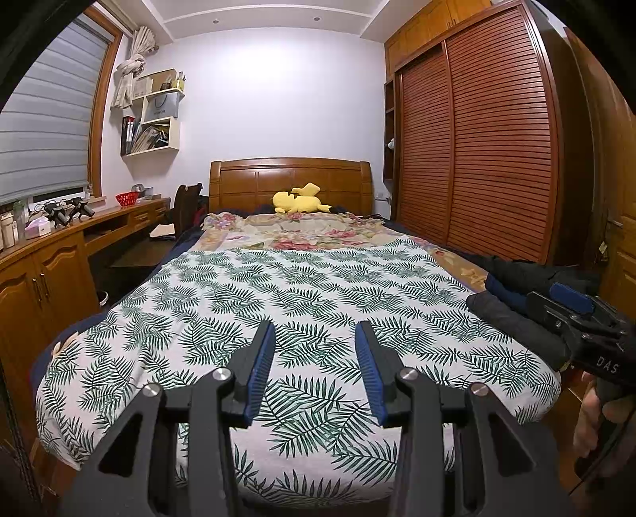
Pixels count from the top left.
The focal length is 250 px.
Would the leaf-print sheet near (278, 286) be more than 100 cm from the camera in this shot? no
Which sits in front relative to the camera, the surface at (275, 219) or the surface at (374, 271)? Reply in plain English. That would be the surface at (374, 271).
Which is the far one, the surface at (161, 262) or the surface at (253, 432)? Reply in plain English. That's the surface at (161, 262).
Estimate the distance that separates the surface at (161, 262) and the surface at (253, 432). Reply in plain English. Somewhere around 102.3 cm.
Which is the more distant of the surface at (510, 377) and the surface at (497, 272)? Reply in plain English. The surface at (497, 272) is the farther one.
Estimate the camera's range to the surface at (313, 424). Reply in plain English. About 30.2 cm from the camera.
